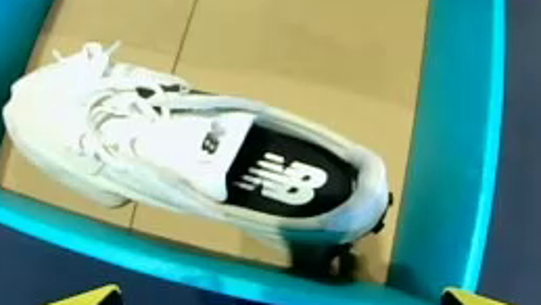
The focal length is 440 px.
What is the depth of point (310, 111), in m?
0.363
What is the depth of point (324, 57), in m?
0.374
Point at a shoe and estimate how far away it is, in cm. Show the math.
Position in the image: (120, 132)
Endpoints: (175, 210), (220, 97)
Size in pixels = √((220 - 175)² + (210 - 97)²) = 122 px
Real size ≈ 7.1 cm
Depth = focal length · real size / size in pixels = 440 · 7.1 / 122 = 25.6 cm
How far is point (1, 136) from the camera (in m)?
0.340
